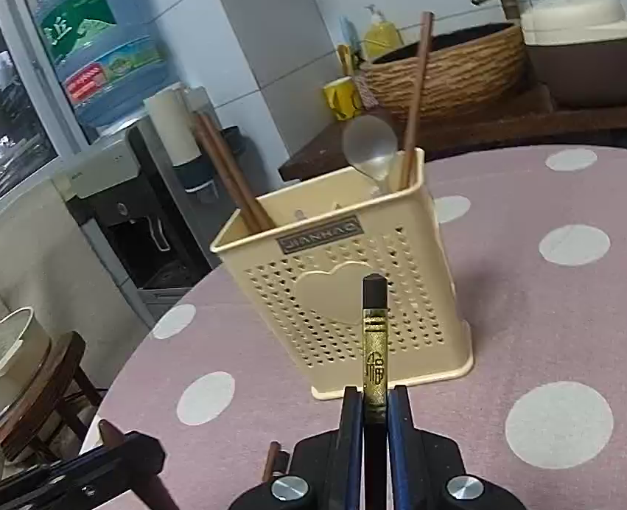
(1) What's the distance to the spot at (477, 197) from the camera position (centimetres)? Tell me briefly.
Solution: In camera coordinates, the spot at (477, 197) has a depth of 52.9 cm.
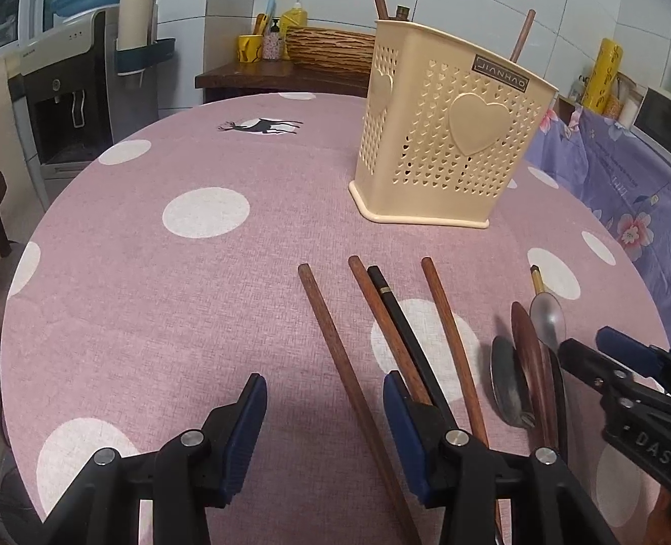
(2) What's the distance to the spot at (573, 157) from the camera position (centimetres)? Tell me briefly.
Solution: In camera coordinates, the spot at (573, 157) has a depth of 69.7 cm.
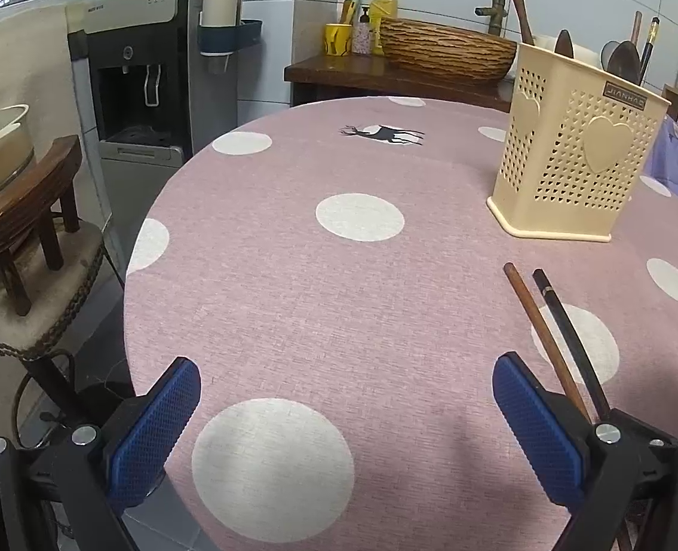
(3) What's the distance to the spot at (413, 92) from the camera position (centimetres)? Tell me briefly.
Solution: In camera coordinates, the spot at (413, 92) has a depth of 76.5 cm.
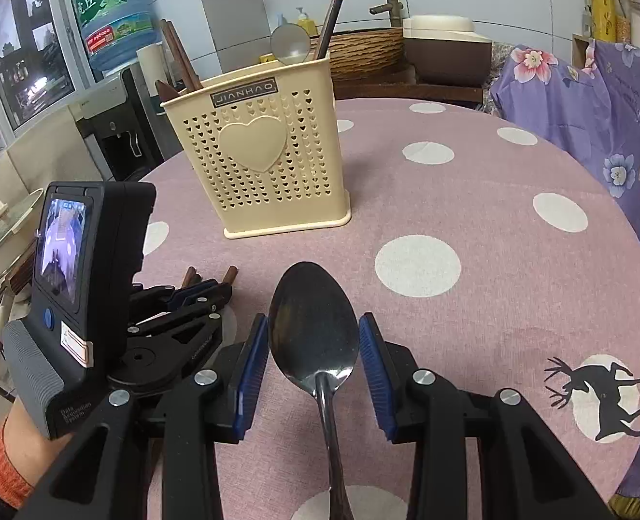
(4) What's the distance to the spot at (211, 260) from the camera position (centimetres)? Tell me briefly.
Solution: In camera coordinates, the spot at (211, 260) has a depth of 28.2 cm.
